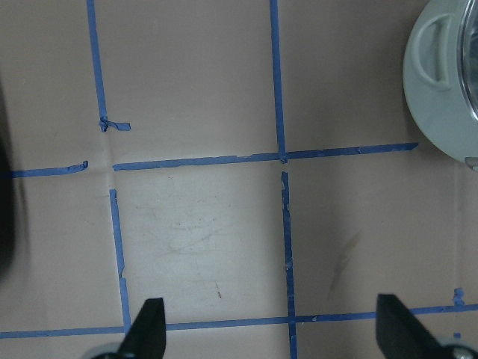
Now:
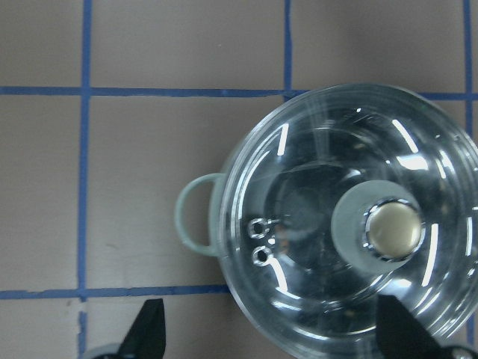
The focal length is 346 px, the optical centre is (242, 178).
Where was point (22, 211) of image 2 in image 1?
[244, 85]
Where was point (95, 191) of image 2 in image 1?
[304, 63]
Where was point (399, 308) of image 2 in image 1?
on the gripper
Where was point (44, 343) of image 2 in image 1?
[271, 195]
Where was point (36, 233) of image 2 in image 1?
[257, 104]
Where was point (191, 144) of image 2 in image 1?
[386, 12]
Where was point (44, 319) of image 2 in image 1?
[269, 176]
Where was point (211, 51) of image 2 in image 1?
out of view
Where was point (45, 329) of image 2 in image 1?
[271, 183]
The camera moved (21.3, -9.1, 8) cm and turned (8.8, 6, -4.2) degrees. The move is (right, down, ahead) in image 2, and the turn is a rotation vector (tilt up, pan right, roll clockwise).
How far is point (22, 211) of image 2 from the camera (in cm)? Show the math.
Same point in image 1: (244, 85)
Lens distortion: small
With the camera's turn undone = (244, 85) rotated by (-8.8, -6, 4.2) degrees = (213, 139)
Shift in x = 213 - 22 = 191 px
Pixels from centre = 213 - 242 = -29 px
Depth = (focal length × move right - pixels from centre × move ahead) / shift = (346 × 21.3 - (-29) × 8) / 191 = (7369.8 - (-232)) / 191 = 7601.8 / 191 = 39.8 cm
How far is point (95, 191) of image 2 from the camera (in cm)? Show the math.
Same point in image 1: (304, 63)
Lens distortion: small
With the camera's turn undone = (304, 63) rotated by (-8.8, -6, 4.2) degrees = (271, 124)
Shift in x = 271 - 95 = 176 px
Pixels from centre = 271 - 242 = 29 px
Depth = (focal length × move right - pixels from centre × move ahead) / shift = (346 × 21.3 - 29 × 8) / 176 = (7369.8 - 232) / 176 = 7137.8 / 176 = 40.6 cm
